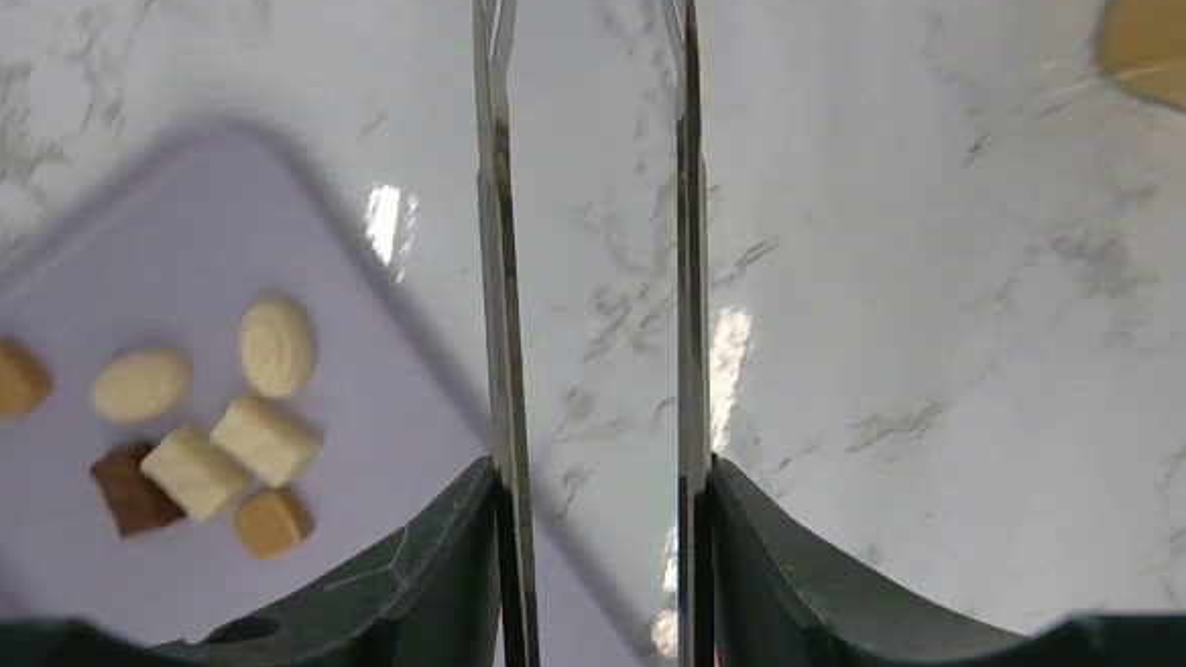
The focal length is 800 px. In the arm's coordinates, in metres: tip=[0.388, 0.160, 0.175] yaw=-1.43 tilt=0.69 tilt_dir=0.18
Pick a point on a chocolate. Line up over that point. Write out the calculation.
Chocolate: pixel (139, 505)
Where the gripper would land: (621, 346)
Gap right in the picture ~ -0.191 m
Gap up in the picture ~ -0.061 m
Picture right, in the arm's axes = (cos(yaw), sin(yaw)) = (cos(-1.43), sin(-1.43)) = (0.140, -0.990)
Picture up, in the arm's axes = (-sin(yaw), cos(yaw)) = (0.990, 0.140)
Move = gap right * picture right + gap up * picture up = -0.191 * (0.140, -0.990) + (-0.061) * (0.990, 0.140) = (-0.087, 0.181) m
Goal = tip + move = (0.388, 0.160) + (-0.087, 0.181) = (0.301, 0.341) m
Distance to move = sqrt((-0.087)**2 + 0.181**2) = 0.201 m
Lined up before moving (within 0.02 m)? 0.201 >= 0.02, so no
